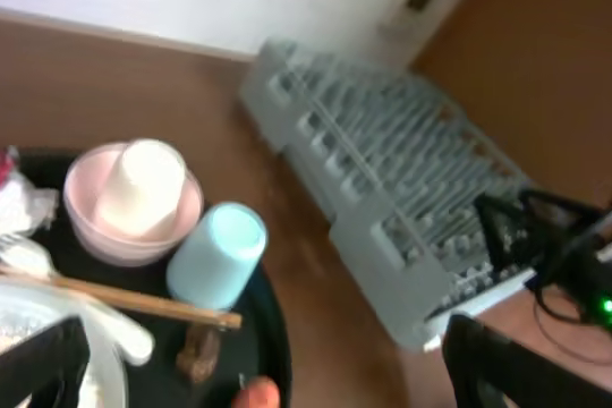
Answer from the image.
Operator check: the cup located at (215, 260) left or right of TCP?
Confirmed: left.

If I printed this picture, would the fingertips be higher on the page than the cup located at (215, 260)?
No.

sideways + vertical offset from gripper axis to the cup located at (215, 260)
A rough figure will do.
It's 4 cm left and 10 cm down.

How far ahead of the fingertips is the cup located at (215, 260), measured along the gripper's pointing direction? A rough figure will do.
18 cm forward.

